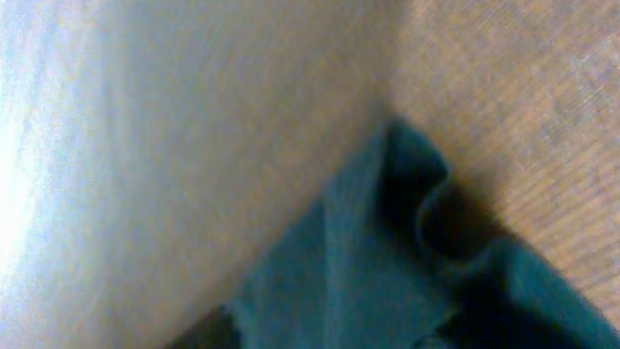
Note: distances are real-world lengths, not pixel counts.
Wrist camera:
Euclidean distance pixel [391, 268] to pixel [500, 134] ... 4.8 centimetres
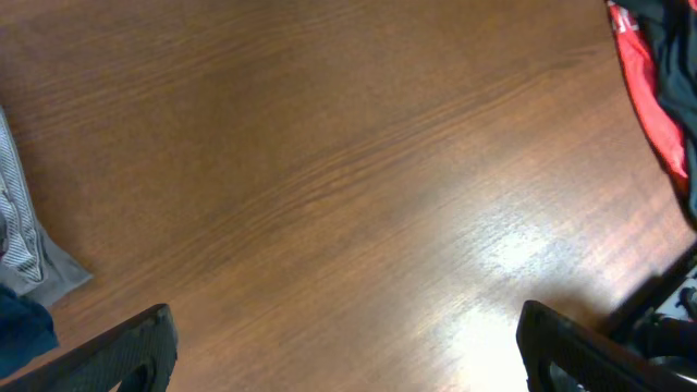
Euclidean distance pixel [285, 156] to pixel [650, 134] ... 52.8 centimetres
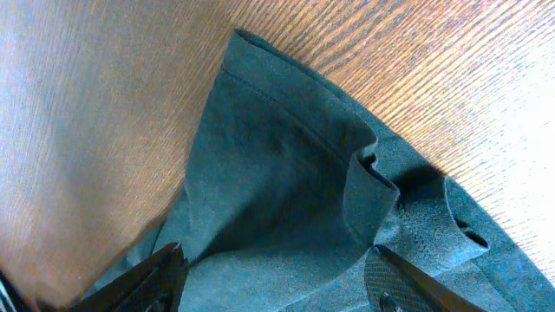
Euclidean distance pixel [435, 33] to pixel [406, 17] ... 1.5 centimetres
